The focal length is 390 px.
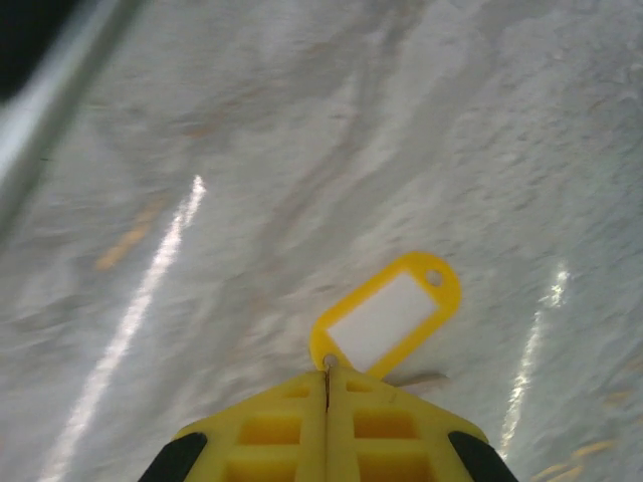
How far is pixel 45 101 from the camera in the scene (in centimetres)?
11.9

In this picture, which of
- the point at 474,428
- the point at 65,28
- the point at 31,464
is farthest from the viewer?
the point at 65,28

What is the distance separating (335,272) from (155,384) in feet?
0.192

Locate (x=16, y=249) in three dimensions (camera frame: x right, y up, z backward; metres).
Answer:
(-0.088, -0.002, -0.111)

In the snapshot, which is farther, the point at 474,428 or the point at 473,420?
the point at 473,420

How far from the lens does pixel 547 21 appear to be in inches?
5.29

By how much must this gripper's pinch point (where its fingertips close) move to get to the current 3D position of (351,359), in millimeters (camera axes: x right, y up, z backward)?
(7, 2, -17)

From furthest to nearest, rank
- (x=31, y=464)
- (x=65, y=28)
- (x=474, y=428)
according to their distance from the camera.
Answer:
(x=65, y=28) → (x=31, y=464) → (x=474, y=428)

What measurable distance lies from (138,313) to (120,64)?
7.8 cm

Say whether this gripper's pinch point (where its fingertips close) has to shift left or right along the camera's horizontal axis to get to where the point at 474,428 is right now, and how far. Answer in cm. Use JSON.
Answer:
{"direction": "right", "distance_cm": 2.4}

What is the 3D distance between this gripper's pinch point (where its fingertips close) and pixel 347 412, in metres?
0.024

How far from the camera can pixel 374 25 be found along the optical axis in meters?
0.130

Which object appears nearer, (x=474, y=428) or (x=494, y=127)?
(x=474, y=428)

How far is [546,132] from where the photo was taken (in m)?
0.127

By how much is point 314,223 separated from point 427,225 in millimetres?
34

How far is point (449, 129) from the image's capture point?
0.125m

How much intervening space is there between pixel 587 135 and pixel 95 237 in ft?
0.515

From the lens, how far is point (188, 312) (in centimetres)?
11.1

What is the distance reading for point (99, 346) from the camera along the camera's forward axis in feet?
0.353

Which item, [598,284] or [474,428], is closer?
[474,428]

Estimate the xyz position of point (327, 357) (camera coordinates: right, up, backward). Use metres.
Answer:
(0.001, -0.033, -0.110)

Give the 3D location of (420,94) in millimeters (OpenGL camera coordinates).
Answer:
(32, 48, -127)

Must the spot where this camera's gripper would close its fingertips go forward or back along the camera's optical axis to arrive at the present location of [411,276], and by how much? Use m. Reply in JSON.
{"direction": "forward", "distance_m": 0.022}

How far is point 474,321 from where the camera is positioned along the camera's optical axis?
115mm

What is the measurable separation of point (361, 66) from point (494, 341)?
0.312ft

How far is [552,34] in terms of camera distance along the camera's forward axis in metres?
0.134

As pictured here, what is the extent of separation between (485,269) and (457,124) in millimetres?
47
